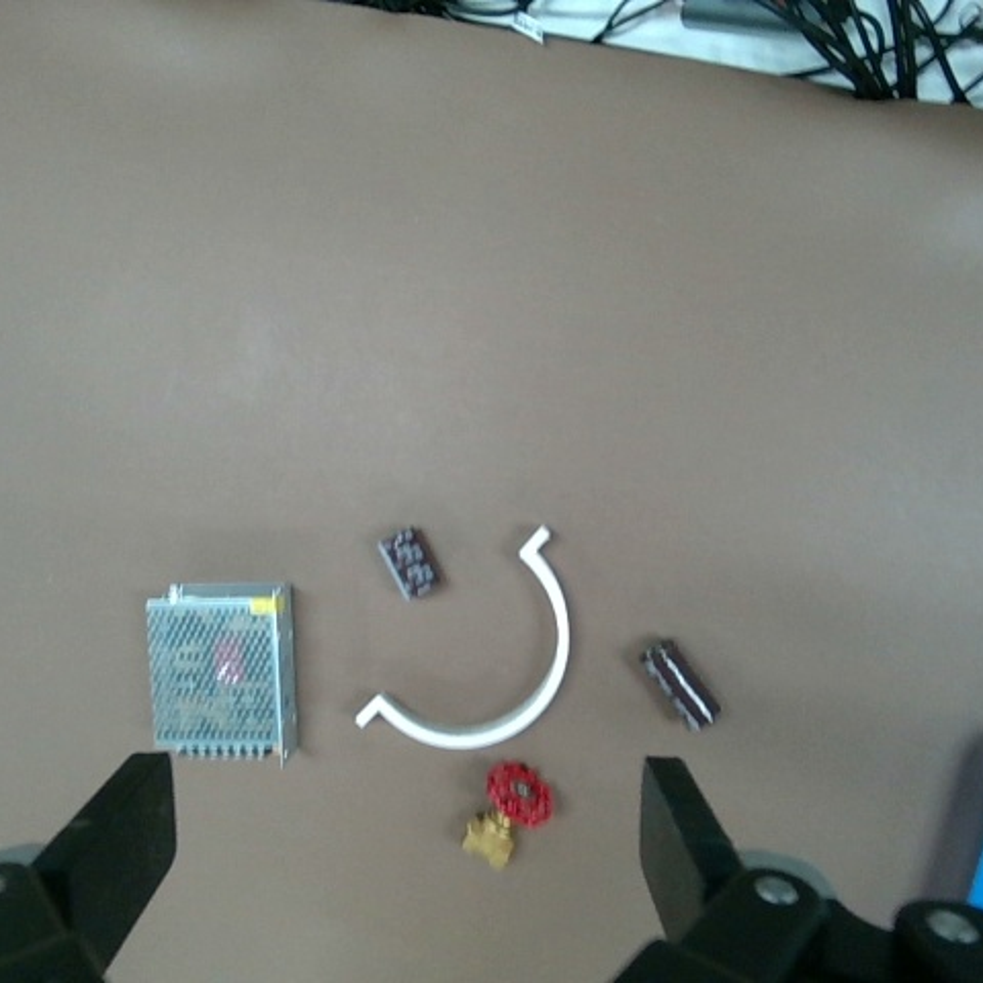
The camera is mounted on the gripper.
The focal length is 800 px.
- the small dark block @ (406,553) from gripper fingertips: 41.5 centimetres
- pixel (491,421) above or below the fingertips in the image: above
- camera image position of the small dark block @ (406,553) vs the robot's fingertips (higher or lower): higher
